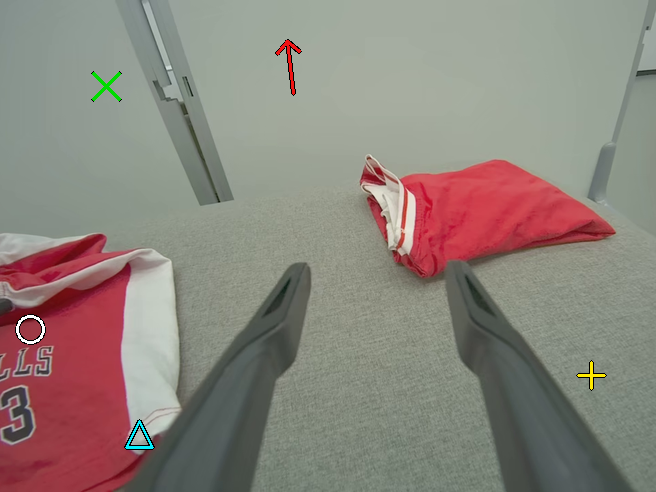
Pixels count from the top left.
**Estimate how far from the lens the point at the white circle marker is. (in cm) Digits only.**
24.8

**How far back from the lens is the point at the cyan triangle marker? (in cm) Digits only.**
18.4

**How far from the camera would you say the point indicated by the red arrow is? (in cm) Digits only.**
63.4

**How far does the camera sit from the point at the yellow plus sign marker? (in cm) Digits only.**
18.9

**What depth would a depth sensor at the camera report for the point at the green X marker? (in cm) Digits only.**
64.8

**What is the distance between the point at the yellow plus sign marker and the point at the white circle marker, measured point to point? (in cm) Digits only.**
37.2

